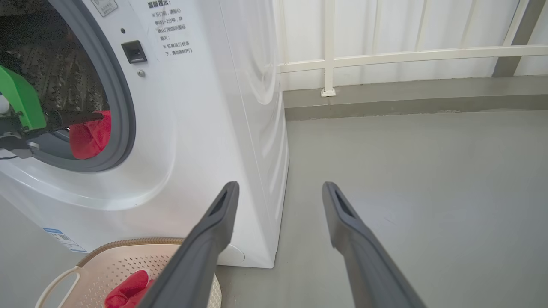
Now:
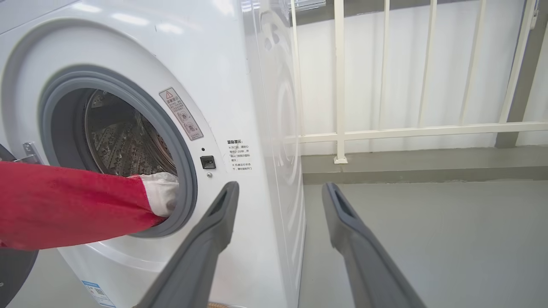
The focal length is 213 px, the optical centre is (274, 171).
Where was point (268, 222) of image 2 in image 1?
[227, 135]
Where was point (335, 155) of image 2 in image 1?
[322, 88]
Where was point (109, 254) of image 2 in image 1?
[58, 195]
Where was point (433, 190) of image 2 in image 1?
[424, 121]
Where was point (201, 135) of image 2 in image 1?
[115, 5]
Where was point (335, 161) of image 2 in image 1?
[322, 93]
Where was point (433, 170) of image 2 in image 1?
[426, 100]
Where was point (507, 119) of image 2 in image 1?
[512, 42]
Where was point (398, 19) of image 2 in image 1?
out of view
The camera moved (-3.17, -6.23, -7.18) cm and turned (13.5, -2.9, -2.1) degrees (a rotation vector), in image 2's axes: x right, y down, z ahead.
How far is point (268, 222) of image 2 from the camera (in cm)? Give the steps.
Same point in image 1: (227, 135)
Lens distortion: small
Corrected for the turn = (227, 135) rotated by (-13.5, 2.9, 2.1) degrees = (239, 184)
Parallax in y = 184 − 222 = -38 px
Pixels from centre = 184 − 171 = 13 px
Depth = (focal length × move down − pixels from centre × move ahead) / parallax = (213 × (-6.23) − 13 × (-7.18)) / (-38) = (-1326.99 − (-93.34)) / (-38) = -1233.65 / (-38) = 32.5 cm
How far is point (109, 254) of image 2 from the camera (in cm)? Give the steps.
Same point in image 1: (58, 195)
Lens distortion: too large to triangulate
Depth ≈ 46.2 cm
